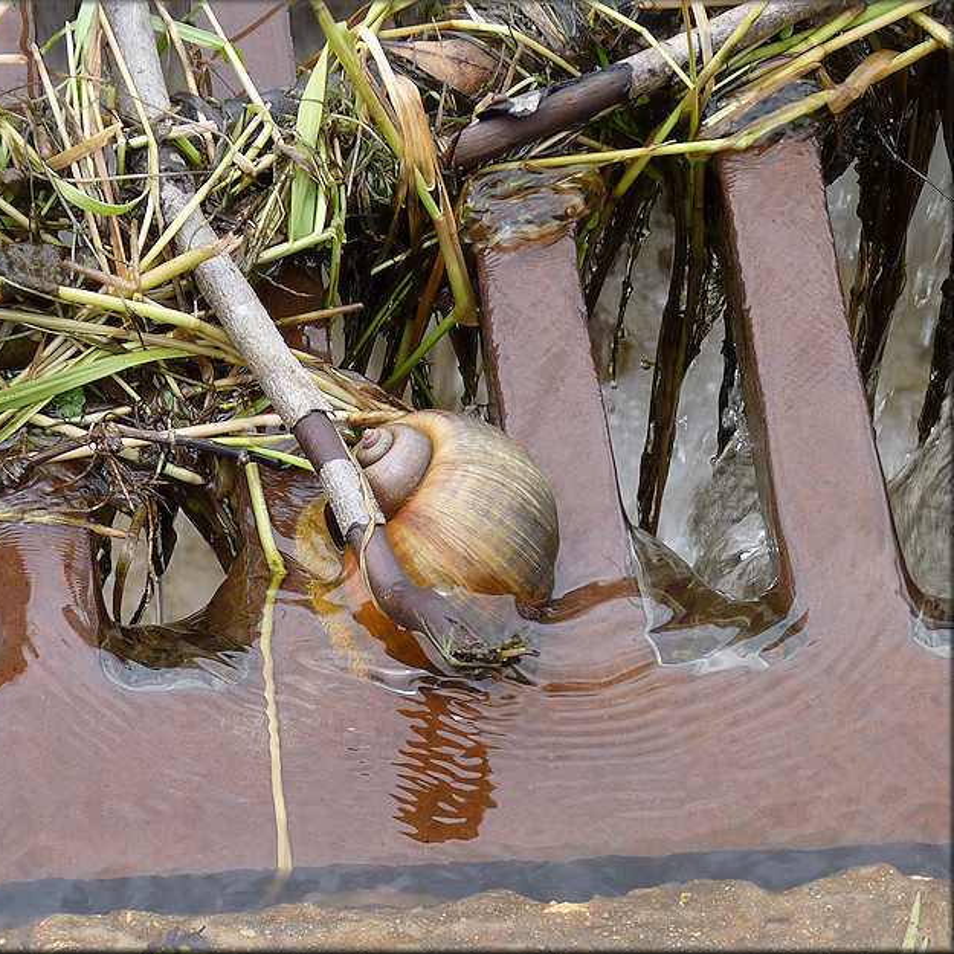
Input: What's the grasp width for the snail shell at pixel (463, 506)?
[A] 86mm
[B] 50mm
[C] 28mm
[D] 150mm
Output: B
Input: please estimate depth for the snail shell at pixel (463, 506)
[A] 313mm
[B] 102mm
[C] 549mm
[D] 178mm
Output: A
